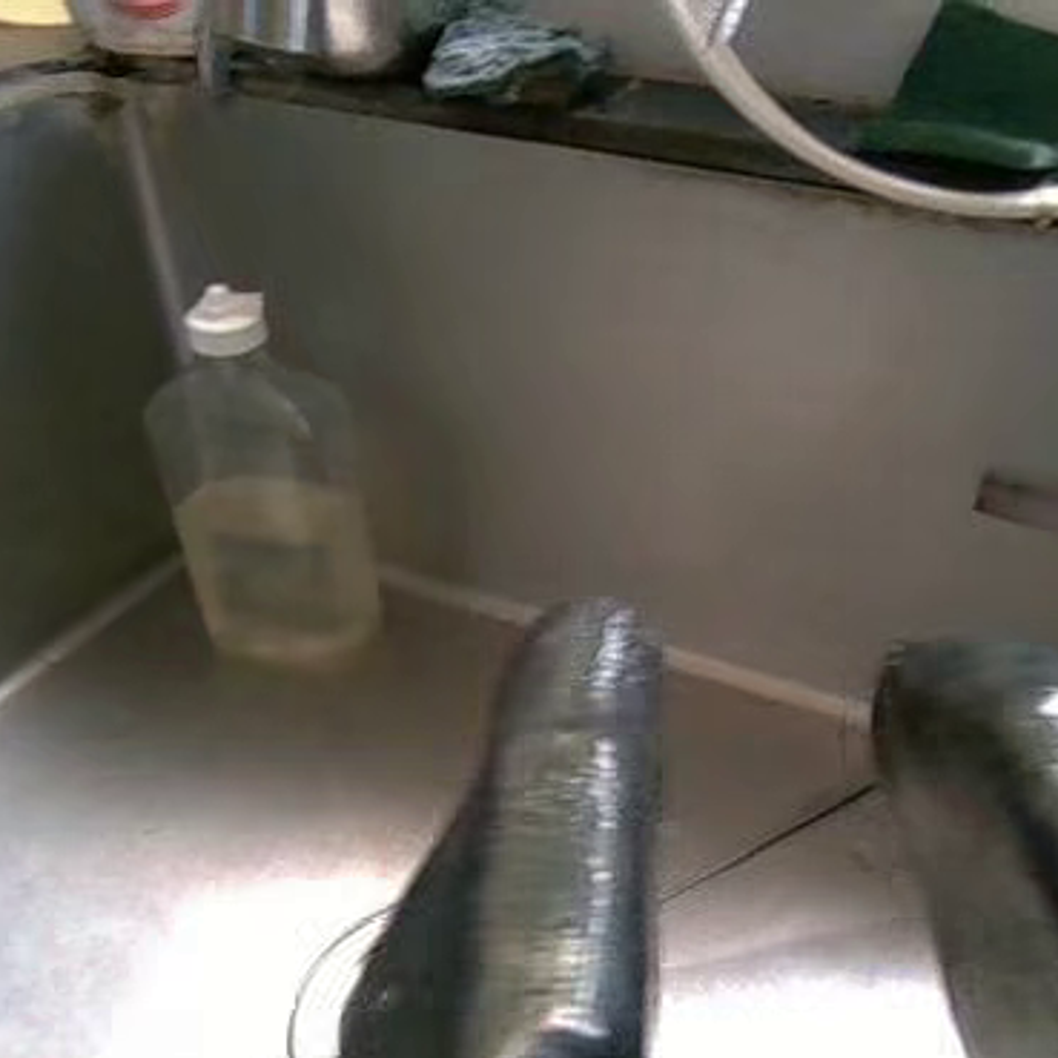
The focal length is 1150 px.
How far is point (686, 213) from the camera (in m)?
0.409
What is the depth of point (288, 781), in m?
0.478
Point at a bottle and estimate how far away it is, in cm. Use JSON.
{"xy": [250, 437], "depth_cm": 46.2}
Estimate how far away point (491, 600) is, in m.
0.556
